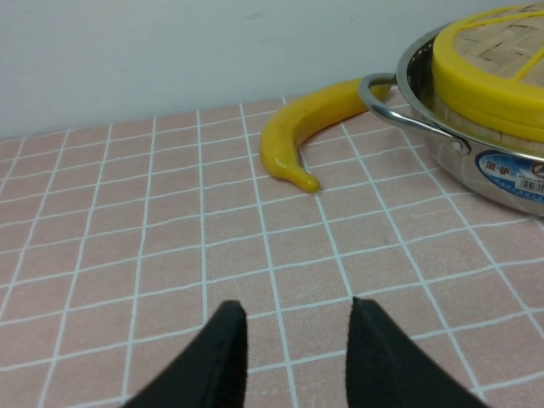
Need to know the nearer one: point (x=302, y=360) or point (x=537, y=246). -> Point (x=302, y=360).
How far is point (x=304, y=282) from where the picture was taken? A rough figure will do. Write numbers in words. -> Thirty-three centimetres.
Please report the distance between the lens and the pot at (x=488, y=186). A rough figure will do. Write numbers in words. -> Thirty-three centimetres.
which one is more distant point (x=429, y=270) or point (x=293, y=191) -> Point (x=293, y=191).
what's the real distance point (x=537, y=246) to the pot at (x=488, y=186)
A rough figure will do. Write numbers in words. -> Five centimetres.
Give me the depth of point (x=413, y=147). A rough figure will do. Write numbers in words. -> Forty-three centimetres.
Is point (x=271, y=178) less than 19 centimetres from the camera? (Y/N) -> N.
